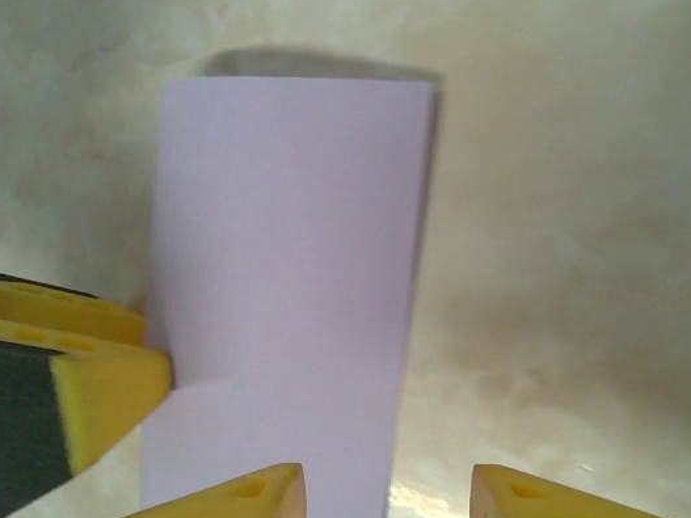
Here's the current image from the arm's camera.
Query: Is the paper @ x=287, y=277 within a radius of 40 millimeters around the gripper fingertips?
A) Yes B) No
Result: B
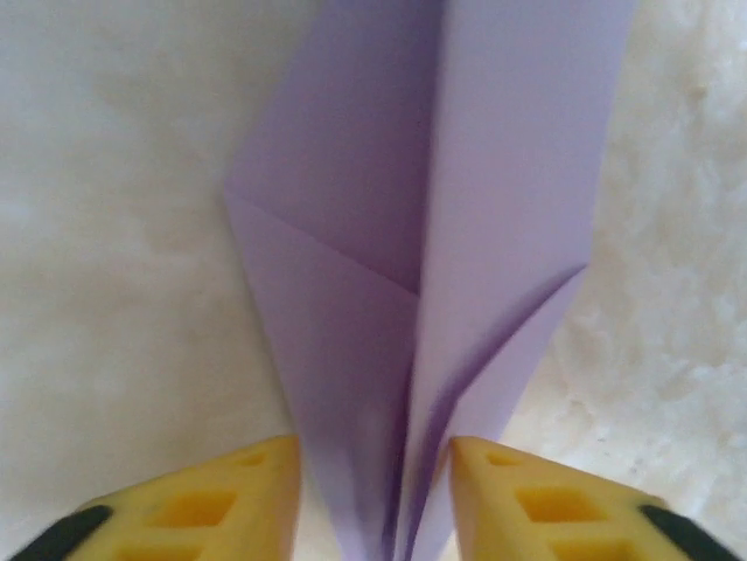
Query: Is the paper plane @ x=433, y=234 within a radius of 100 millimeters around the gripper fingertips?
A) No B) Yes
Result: B
